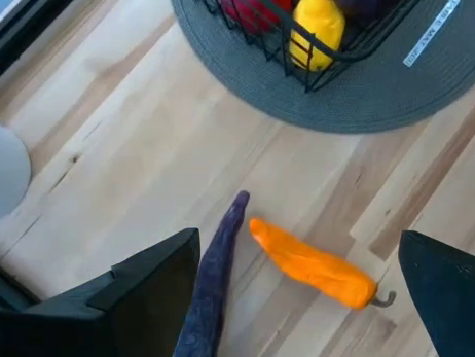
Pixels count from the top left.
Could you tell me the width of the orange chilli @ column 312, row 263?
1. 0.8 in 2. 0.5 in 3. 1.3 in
3

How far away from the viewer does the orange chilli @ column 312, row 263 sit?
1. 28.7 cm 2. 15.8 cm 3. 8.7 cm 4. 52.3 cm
1

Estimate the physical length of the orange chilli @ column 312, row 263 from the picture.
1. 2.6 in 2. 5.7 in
2

